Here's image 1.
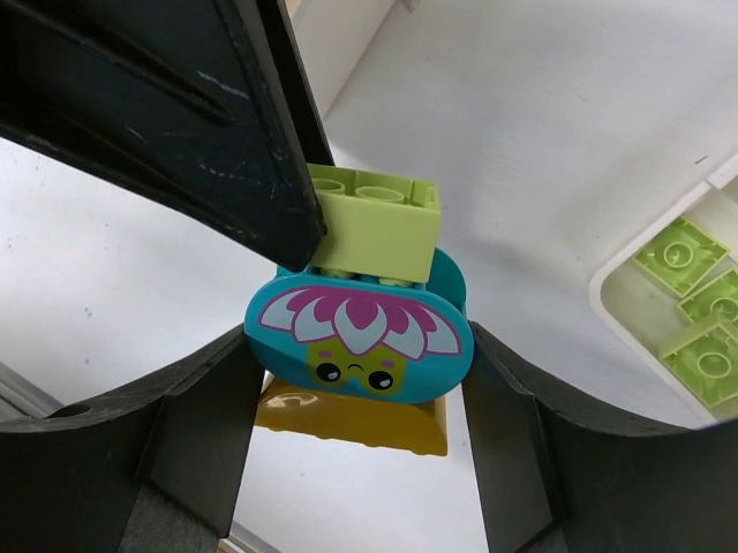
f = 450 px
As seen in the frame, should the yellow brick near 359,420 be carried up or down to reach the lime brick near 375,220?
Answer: Up.
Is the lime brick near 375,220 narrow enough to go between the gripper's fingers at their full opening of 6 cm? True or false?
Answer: True.
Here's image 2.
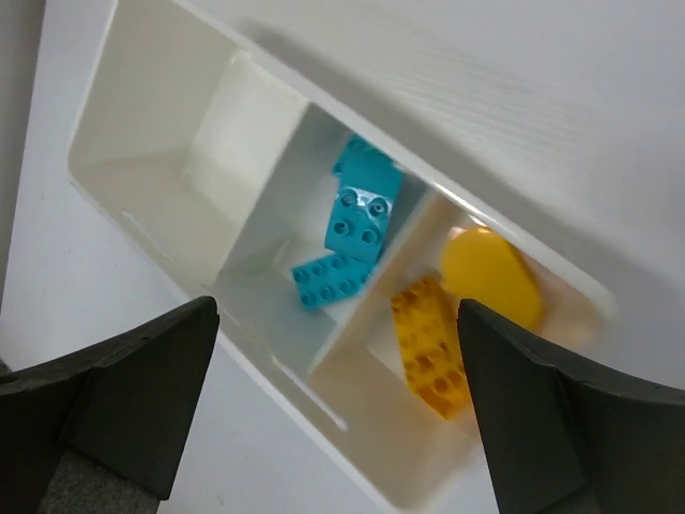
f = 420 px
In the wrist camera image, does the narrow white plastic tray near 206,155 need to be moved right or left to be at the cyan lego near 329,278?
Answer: Right.
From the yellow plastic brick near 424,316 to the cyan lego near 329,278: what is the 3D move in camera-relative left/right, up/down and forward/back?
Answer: Left by 6 cm, up by 2 cm, forward by 3 cm.
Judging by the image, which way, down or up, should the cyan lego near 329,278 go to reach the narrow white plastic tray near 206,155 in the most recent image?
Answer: Up.
